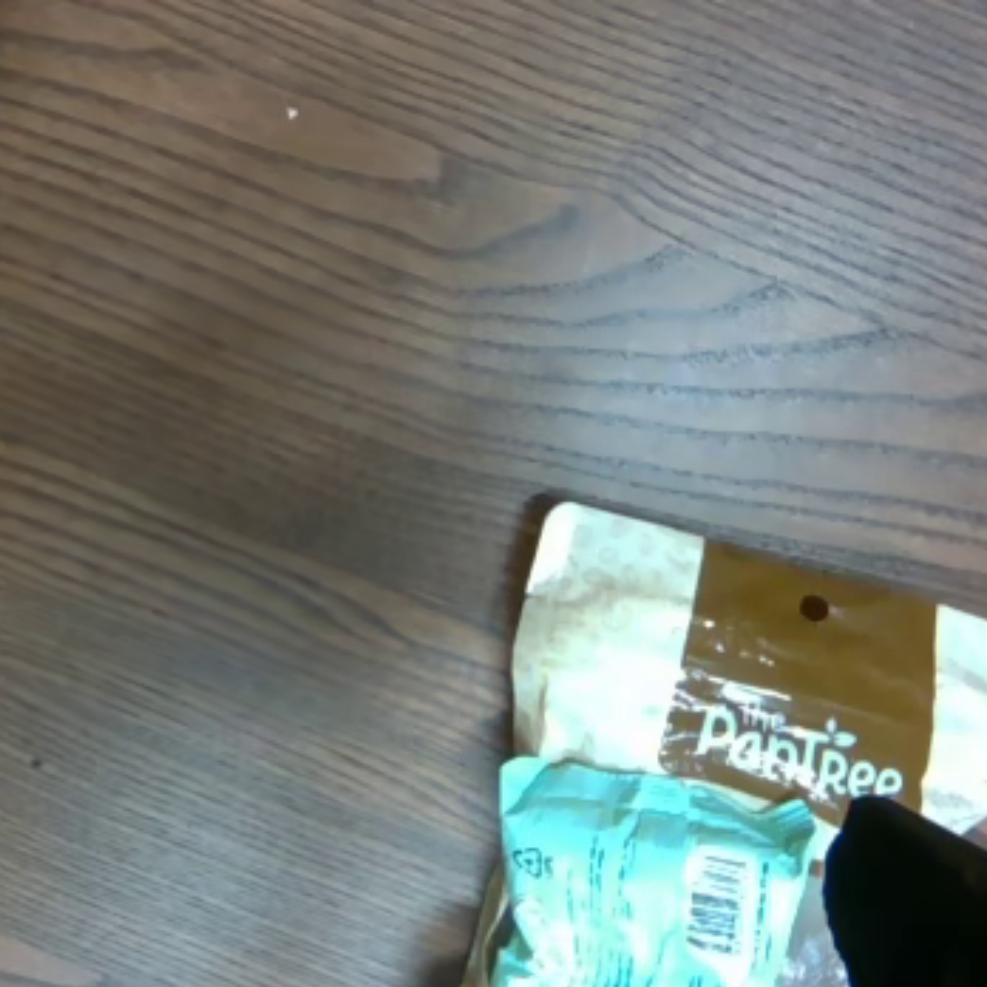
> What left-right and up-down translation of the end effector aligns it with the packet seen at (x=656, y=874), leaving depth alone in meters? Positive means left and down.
(-0.073, +0.115)
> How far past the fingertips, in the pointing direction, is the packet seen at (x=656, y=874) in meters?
0.100
